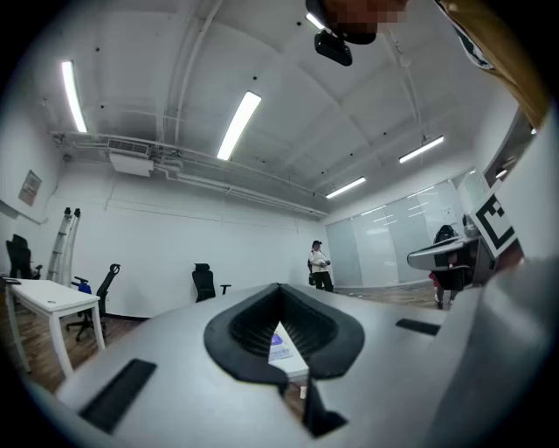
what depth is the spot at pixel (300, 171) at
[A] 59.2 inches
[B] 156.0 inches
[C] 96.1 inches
[B]

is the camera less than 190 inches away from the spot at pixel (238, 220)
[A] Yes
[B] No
[A]

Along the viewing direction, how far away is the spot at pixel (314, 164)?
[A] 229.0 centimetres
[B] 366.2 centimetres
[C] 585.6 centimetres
[B]

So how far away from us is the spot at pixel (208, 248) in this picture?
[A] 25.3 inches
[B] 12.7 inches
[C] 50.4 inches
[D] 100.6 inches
[D]

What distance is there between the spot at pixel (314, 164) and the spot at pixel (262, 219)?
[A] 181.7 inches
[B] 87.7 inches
[B]

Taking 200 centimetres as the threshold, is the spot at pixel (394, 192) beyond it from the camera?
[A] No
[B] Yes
[B]

